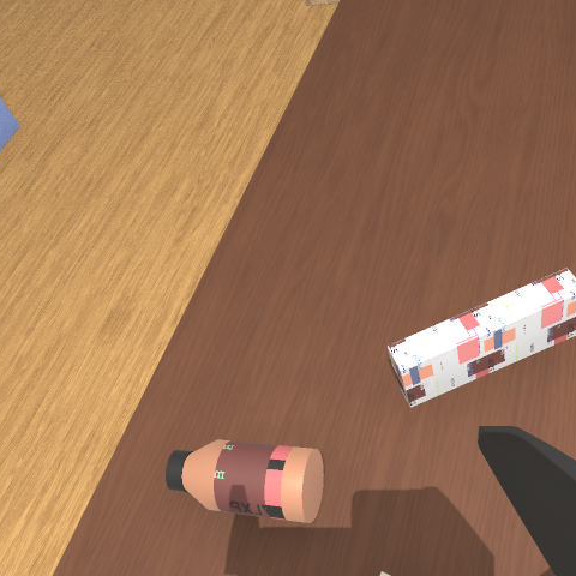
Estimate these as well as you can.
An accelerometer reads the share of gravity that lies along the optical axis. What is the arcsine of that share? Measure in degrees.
48°.
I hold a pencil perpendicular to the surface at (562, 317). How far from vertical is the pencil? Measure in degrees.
90°.
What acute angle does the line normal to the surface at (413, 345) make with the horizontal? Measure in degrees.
90°.
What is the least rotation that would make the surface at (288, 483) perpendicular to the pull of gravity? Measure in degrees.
20°.
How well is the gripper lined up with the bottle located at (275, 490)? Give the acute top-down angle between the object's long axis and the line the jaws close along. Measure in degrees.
13°.
